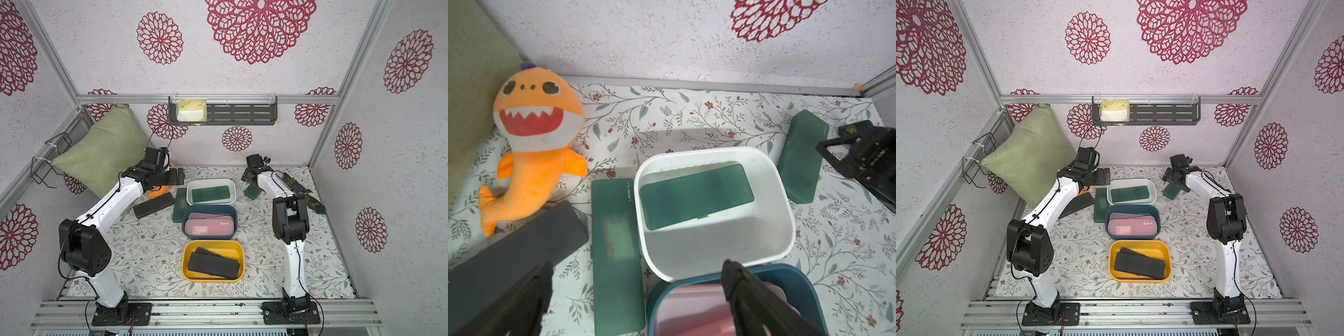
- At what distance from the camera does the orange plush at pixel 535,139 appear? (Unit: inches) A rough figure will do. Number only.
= 8
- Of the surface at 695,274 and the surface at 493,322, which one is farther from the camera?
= surface at 695,274
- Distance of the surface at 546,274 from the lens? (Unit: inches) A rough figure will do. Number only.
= 3
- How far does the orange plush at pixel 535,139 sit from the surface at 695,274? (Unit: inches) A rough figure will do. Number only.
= 10
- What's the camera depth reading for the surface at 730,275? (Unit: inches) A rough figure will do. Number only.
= 3
